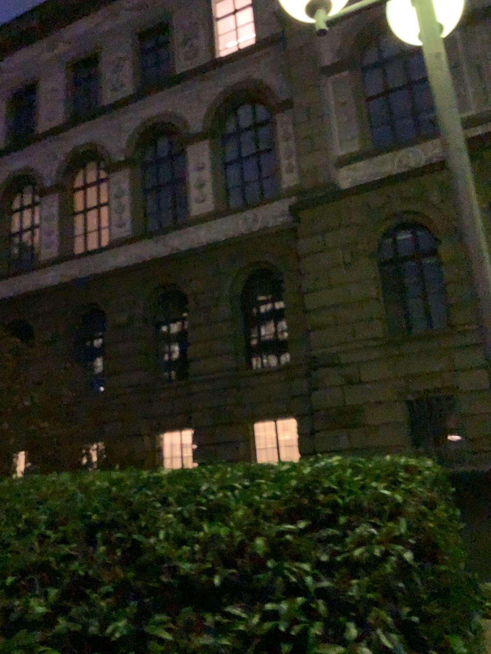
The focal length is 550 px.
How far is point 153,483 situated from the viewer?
2.45 meters

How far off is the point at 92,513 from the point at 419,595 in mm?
1259

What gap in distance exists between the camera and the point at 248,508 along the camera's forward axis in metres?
2.01

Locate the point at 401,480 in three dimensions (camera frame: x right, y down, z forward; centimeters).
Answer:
(62, 64, 218)

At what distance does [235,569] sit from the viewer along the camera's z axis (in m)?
1.74

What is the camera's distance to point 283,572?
156cm

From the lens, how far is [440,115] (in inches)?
112

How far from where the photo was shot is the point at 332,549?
5.56 ft

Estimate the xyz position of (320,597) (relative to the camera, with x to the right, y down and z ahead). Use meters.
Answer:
(0.21, 0.78, 1.54)

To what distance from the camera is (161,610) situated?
5.41 feet

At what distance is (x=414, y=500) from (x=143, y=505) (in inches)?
40.6

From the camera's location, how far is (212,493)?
7.25 feet

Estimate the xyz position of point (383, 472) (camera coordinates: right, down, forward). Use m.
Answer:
(0.58, 0.64, 2.29)

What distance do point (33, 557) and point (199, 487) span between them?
0.67m

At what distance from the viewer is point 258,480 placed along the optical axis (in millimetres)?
2273
